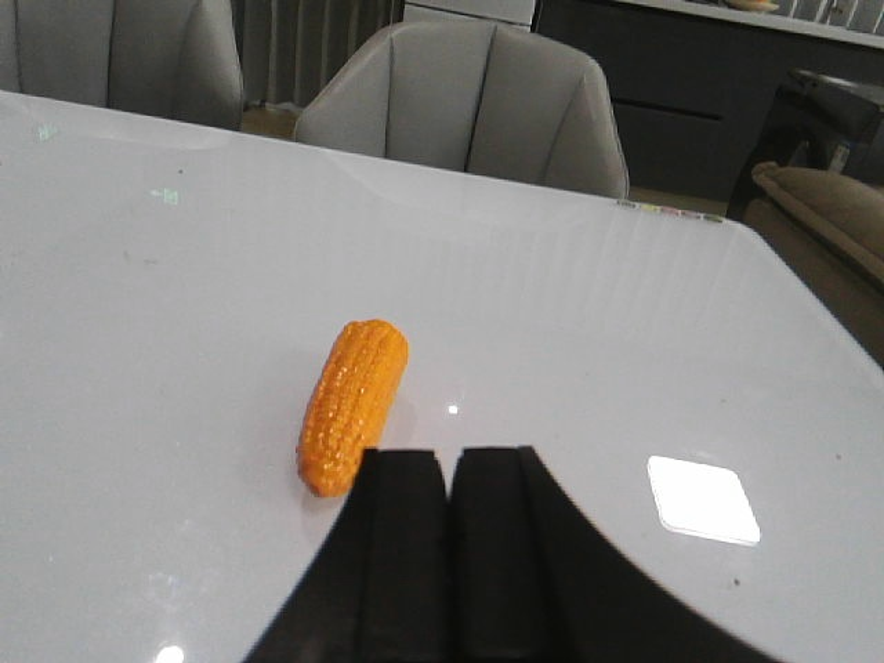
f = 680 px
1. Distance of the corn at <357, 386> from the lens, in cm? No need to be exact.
Approximately 37 centimetres.
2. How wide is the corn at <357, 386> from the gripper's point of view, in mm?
Close to 41 millimetres.
